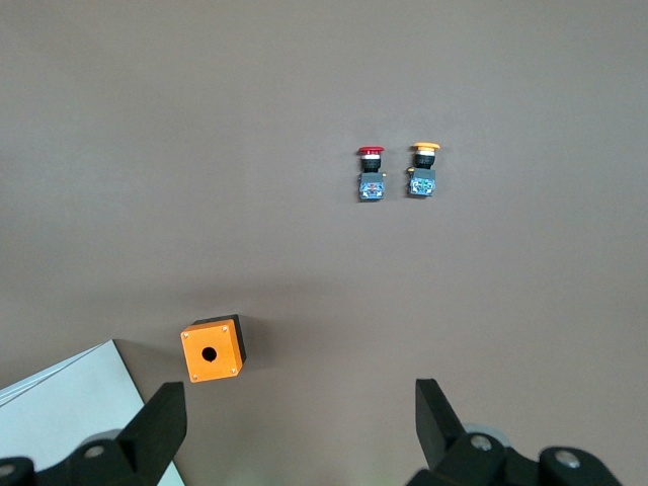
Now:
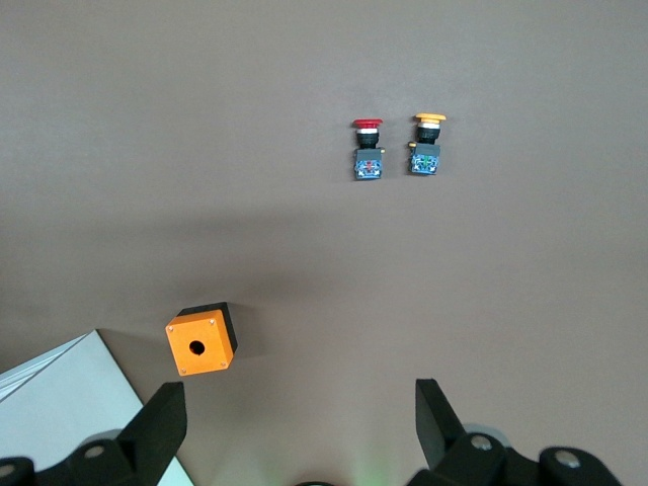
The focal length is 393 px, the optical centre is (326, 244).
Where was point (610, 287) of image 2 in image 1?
[597, 303]
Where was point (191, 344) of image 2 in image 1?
[204, 351]
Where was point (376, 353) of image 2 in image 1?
[378, 366]
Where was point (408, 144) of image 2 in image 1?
[407, 169]
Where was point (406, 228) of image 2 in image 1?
[406, 245]
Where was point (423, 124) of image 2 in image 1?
[420, 151]
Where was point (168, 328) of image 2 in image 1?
[183, 334]
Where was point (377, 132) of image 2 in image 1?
[379, 158]
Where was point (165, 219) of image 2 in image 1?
[185, 234]
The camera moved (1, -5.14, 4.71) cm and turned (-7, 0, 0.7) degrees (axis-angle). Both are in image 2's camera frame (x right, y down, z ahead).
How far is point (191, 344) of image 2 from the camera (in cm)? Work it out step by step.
Match in image 1: (204, 351)
Lens distortion: small
Without the rotation = (204, 351) rotated by (7, 0, -0.7) degrees = (208, 302)
Disparity in y = 302 - 344 = -42 px
Pixels from centre = 302 - 244 = 58 px
Depth = (focal length * move down - pixels from centre * move ahead) / disparity = (393 * (-5.14) - 58 * 4.71) / (-42) = (-2020.02 - 273.18) / (-42) = -2293.2 / (-42) = 54.6 cm
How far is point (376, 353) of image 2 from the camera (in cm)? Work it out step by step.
Match in image 1: (378, 366)
Lens distortion: small
Without the rotation = (378, 366) rotated by (7, 0, -0.7) degrees = (378, 314)
Disparity in y = 314 - 353 = -39 px
Pixels from centre = 314 - 244 = 70 px
Depth = (focal length * move down - pixels from centre * move ahead) / disparity = (393 * (-5.14) - 70 * 4.71) / (-39) = (-2020.02 - 329.7) / (-39) = -2349.72 / (-39) = 60.2 cm
